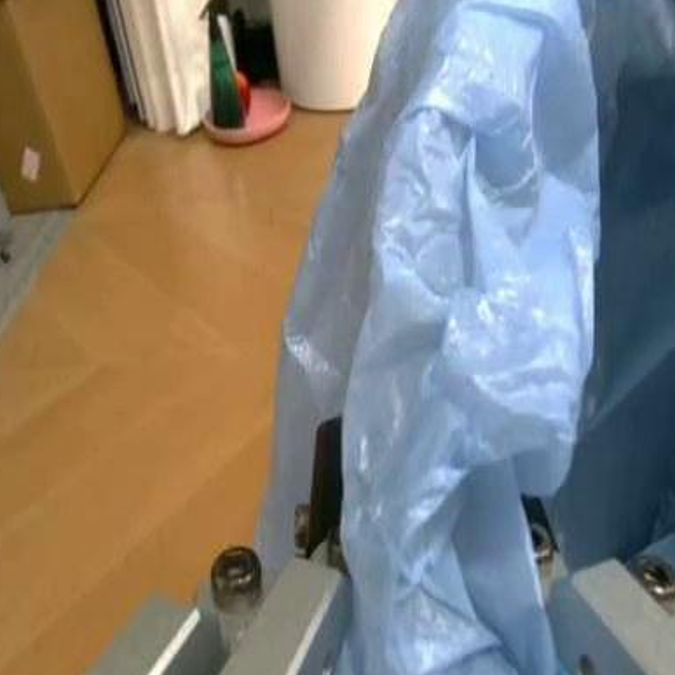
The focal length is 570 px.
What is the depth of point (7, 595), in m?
0.619
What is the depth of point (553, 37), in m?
0.098
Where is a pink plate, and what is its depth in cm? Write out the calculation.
Pixel: (269, 110)
Endpoints: (211, 139), (288, 97)
Span in the image = sqrt((288 - 211)^2 + (139 - 97)^2) = 88 px
Physical span: about 22.0 cm
Depth = focal length * physical span / span in the image = 570 * 22.0 / 88 = 142.5 cm
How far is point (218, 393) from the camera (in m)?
0.795
